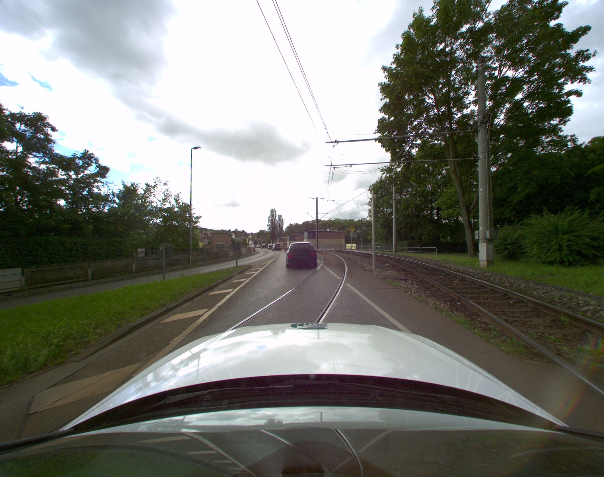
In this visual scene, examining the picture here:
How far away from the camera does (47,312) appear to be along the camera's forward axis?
438 cm

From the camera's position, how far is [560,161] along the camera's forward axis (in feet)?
44.3

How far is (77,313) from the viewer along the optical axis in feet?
14.3

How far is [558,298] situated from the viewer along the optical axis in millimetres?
5594

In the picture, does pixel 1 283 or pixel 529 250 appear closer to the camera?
pixel 1 283

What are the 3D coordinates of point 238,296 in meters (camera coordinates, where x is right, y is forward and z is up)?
(-1.98, 6.55, -1.71)

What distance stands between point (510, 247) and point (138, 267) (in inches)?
832

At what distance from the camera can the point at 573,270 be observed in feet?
26.5

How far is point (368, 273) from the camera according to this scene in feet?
32.4

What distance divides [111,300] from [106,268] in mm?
8261

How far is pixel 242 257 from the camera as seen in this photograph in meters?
26.4

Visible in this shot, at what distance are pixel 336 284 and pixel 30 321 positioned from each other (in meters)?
6.91

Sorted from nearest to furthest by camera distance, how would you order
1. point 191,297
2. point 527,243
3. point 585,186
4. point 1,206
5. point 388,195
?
1. point 191,297
2. point 1,206
3. point 527,243
4. point 585,186
5. point 388,195

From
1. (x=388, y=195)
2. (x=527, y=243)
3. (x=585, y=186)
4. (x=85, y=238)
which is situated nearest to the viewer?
(x=527, y=243)

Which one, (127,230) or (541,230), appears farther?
(127,230)

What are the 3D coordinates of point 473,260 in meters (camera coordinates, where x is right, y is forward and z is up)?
(10.36, 14.00, -1.40)

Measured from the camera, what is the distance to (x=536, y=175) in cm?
1296

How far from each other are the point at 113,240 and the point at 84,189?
10.9 feet

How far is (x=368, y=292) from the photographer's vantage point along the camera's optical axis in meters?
6.39

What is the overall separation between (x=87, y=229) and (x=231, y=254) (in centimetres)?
1233

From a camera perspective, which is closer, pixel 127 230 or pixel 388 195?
pixel 127 230

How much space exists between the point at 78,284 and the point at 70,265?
284 cm

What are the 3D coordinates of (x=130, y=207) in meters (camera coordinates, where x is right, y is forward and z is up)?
(-11.36, 14.63, 1.88)
